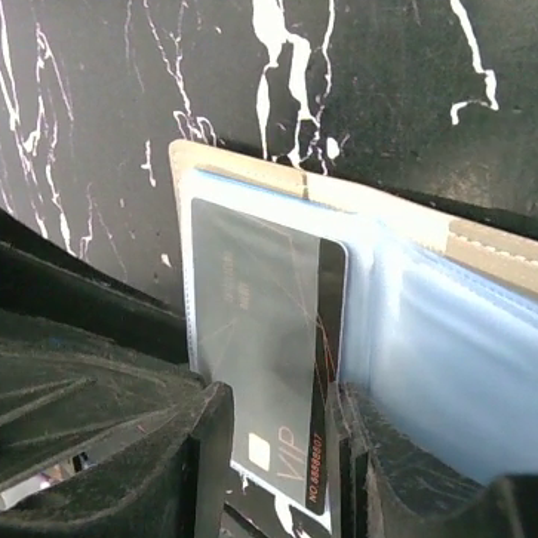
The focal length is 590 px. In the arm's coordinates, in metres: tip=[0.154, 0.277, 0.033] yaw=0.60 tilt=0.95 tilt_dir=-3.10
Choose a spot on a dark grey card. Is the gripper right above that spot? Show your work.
Dark grey card: pixel (266, 306)
Where the gripper would land: (307, 380)
Offset right in the image ≈ -0.015 m
Offset up in the image ≈ 0.017 m
Image right, in the arm's axes = (cos(yaw), sin(yaw)) = (cos(0.60), sin(0.60)) = (0.825, 0.565)
Image up, in the arm's axes = (-sin(yaw), cos(yaw)) = (-0.565, 0.825)
Move = offset right × image right + offset up × image up = -0.015 × (0.825, 0.565) + 0.017 × (-0.565, 0.825) = (-0.022, 0.006) m
Goal = tip + move = (0.154, 0.277) + (-0.022, 0.006) = (0.132, 0.283) m
Length of the move = √((-0.022)² + 0.006²) = 0.023 m
Lined up (within 0.02 m)? 0.023 ≥ 0.02, so no
